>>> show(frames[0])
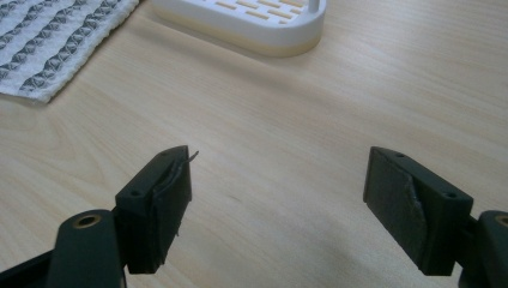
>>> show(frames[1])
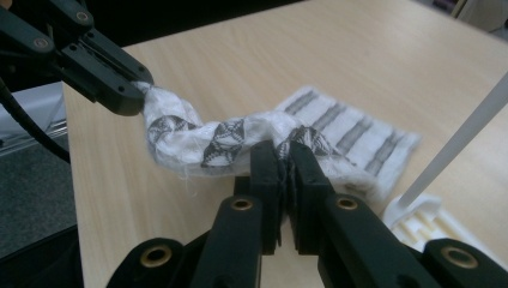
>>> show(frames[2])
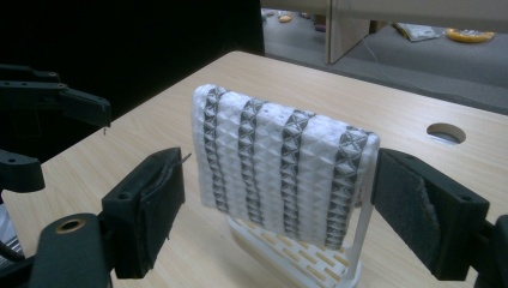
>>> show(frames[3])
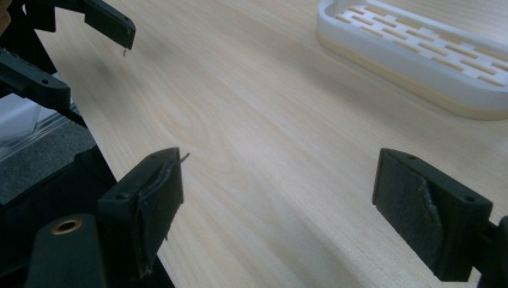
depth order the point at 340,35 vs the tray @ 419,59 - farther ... The point at 340,35.
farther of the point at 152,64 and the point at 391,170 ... The point at 152,64.
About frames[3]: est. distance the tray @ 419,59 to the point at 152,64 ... 8.7 inches.
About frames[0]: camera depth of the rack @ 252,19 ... 7.2 inches.
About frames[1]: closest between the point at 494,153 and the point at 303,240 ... The point at 303,240.
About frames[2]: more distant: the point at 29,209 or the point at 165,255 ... The point at 29,209.
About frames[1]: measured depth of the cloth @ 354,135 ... 10.7 inches.
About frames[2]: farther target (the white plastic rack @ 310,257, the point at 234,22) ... The point at 234,22.
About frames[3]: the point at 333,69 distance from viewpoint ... 8.4 inches.
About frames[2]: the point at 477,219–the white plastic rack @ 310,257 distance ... 9.4 inches.
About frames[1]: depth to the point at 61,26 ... 5.0 inches.
